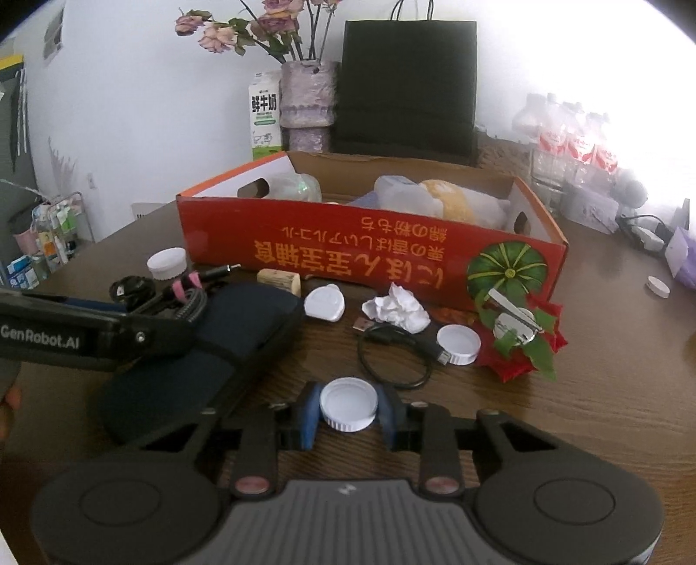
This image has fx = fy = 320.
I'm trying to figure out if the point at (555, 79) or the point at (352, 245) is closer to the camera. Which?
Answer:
The point at (352, 245)
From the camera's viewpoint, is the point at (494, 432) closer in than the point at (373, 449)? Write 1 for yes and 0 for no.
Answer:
1
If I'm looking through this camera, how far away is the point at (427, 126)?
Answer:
~0.488 metres
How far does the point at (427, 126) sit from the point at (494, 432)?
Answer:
~0.556 metres
